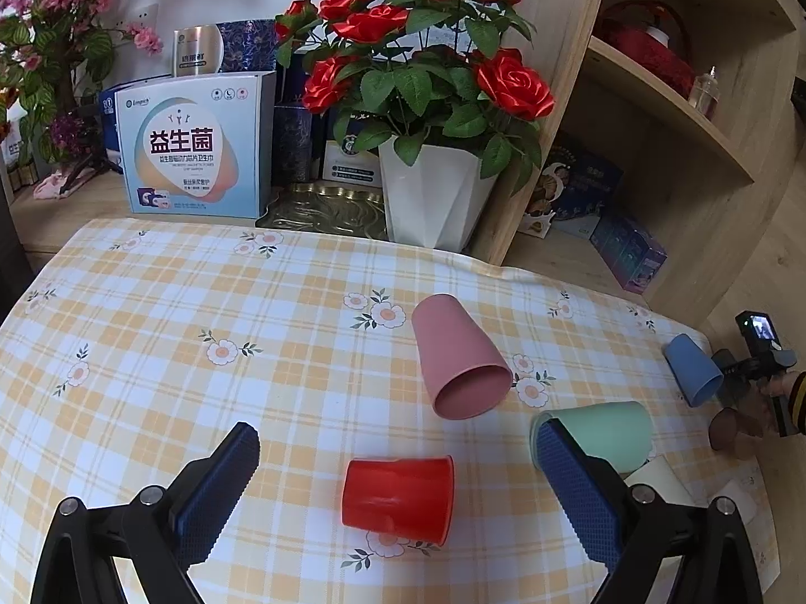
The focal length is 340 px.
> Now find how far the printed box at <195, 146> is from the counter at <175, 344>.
Roughly 33 cm.
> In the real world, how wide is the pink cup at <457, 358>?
Roughly 6 cm.
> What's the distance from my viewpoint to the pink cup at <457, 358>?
Roughly 26 cm.
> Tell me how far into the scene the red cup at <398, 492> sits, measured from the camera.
Roughly 19 cm.
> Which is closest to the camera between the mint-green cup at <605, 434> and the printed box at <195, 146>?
The mint-green cup.
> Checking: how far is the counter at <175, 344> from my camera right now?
Roughly 29 cm.
